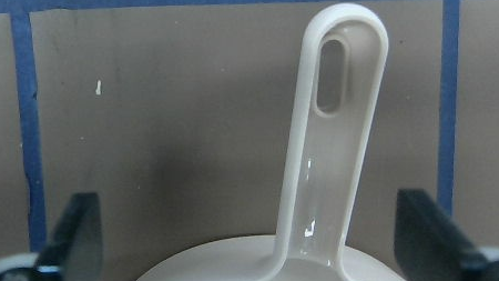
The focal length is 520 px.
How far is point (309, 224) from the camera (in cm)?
30.5
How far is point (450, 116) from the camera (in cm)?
30.2
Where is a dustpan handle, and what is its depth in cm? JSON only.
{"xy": [331, 122], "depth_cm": 29.7}
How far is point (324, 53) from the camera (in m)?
0.292
